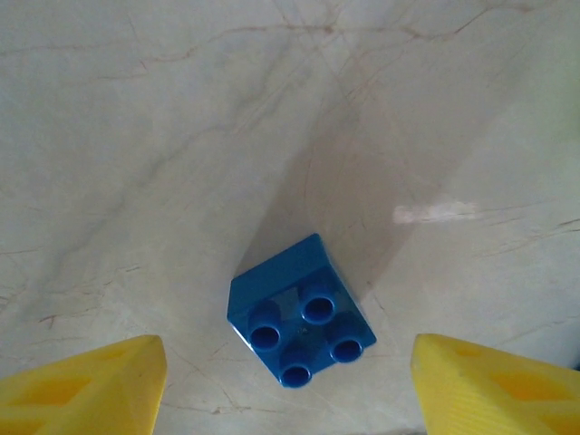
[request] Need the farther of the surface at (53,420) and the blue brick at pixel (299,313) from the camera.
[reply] The blue brick at pixel (299,313)
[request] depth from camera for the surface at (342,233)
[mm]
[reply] 109 millimetres
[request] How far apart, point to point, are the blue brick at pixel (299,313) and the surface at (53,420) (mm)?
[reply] 57 millimetres
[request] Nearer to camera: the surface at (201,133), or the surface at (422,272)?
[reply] The surface at (201,133)
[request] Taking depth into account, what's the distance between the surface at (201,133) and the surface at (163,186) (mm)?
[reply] 18 millimetres
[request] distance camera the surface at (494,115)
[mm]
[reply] 98 millimetres
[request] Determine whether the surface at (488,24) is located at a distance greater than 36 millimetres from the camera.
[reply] Yes
